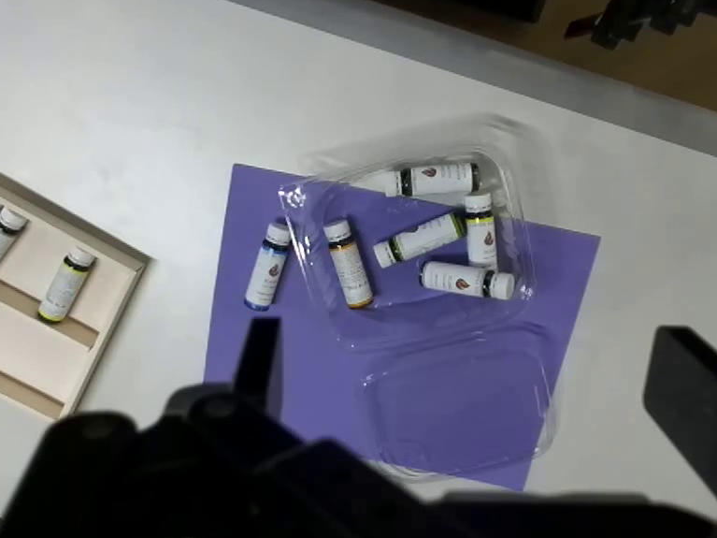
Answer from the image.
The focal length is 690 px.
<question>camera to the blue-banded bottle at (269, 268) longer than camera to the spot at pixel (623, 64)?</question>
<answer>no</answer>
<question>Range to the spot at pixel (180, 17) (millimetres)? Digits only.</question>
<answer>563</answer>
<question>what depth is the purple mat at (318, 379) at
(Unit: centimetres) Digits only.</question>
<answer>64.9</answer>
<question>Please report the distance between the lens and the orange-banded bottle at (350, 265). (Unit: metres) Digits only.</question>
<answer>0.596</answer>
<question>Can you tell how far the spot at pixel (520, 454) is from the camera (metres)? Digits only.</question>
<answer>0.664</answer>
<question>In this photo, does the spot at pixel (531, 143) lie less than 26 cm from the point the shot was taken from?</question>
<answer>no</answer>
